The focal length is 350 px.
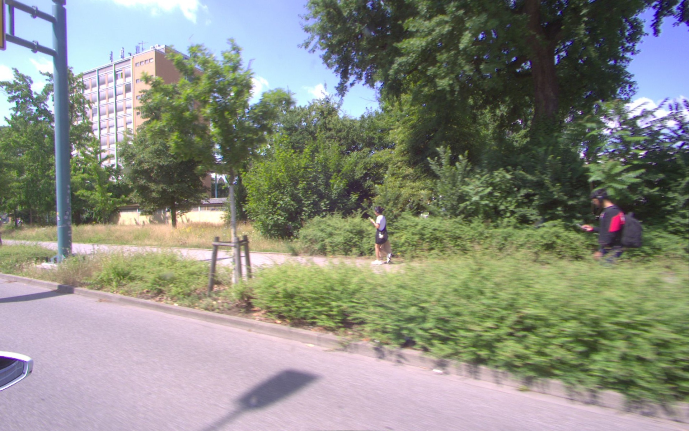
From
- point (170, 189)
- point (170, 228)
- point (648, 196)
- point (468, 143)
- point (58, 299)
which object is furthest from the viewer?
point (170, 189)

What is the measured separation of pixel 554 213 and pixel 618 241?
4956 millimetres

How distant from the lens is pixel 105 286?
768cm

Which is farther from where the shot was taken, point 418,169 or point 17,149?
point 17,149

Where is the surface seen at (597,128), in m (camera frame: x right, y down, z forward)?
(5.83, -2.07, 8.12)

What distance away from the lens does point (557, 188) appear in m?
9.39

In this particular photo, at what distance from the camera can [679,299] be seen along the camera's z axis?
3337 millimetres

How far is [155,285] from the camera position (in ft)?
22.7

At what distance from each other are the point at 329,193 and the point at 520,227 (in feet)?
44.4

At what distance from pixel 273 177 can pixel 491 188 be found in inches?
422

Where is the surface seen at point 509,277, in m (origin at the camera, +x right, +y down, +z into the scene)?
(1.74, 0.56, 3.74)

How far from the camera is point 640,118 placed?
7.95 meters

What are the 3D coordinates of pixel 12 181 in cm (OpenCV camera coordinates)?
(-1291, -150, 1367)

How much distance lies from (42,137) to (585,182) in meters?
46.9

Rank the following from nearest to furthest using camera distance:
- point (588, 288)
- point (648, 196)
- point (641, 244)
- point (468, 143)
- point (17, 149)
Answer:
point (588, 288) → point (641, 244) → point (648, 196) → point (468, 143) → point (17, 149)

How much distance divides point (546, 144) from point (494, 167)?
6.19 feet

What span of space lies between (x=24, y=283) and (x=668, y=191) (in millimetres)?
15941

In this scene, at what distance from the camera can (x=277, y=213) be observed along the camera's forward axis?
16.8m

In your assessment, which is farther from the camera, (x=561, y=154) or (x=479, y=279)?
(x=561, y=154)

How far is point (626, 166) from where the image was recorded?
27.2ft

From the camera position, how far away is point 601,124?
27.2 feet

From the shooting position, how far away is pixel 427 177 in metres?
20.0

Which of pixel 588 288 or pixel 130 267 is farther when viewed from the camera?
pixel 130 267
